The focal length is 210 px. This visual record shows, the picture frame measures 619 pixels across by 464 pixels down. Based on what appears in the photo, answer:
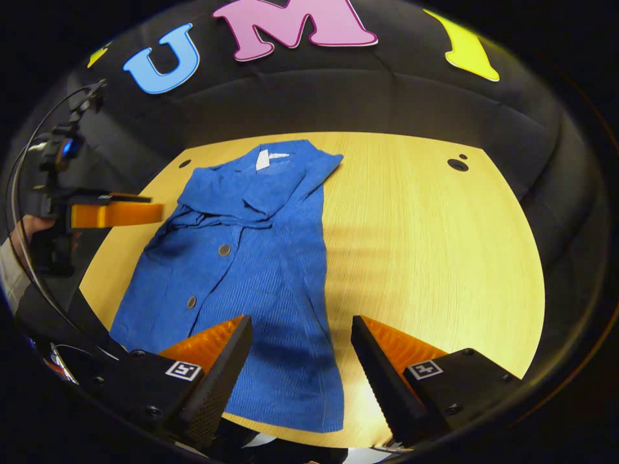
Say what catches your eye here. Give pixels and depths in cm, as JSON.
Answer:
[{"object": "tabletop", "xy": [431, 258], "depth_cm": 25.4}, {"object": "blue shirt", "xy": [250, 270], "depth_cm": 27.8}]

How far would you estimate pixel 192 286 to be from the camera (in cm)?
27.0

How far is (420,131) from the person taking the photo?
0.469m

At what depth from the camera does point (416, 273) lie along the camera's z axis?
24.4 centimetres

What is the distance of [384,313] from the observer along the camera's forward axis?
0.219 meters

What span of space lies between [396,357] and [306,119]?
649 millimetres

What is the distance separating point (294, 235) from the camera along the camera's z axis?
30.4 cm

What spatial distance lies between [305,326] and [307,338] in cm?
1.6

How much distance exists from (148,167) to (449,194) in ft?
3.897

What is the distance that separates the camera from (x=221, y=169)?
524mm

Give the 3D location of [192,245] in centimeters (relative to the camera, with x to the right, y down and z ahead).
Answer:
(-21.1, 2.6, 33.1)

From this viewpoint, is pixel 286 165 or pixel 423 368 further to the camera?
pixel 286 165

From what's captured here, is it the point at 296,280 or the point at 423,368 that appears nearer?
the point at 423,368

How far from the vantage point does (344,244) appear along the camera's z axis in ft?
0.973

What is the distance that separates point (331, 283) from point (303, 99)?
0.538 meters

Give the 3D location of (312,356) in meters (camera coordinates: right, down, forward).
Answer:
(0.005, 0.154, 0.189)

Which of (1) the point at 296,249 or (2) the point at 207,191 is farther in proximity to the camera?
(2) the point at 207,191

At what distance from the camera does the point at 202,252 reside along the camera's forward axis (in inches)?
12.38
